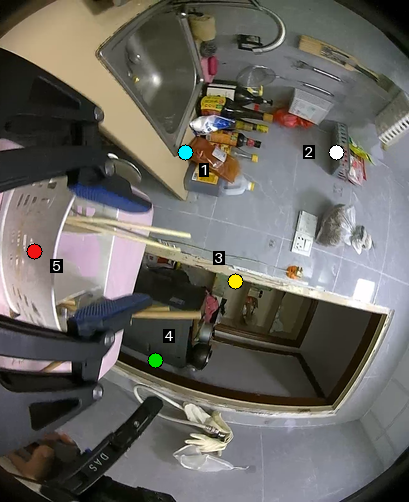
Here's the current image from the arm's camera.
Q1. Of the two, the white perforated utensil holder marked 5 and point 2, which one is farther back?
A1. Point 2

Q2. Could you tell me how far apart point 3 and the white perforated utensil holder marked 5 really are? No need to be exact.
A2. 81 inches

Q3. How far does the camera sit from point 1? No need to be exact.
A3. 23 inches

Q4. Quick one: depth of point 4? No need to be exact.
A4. 49 inches

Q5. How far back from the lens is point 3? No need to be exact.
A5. 81 inches

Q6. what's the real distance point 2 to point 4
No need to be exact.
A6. 65 inches

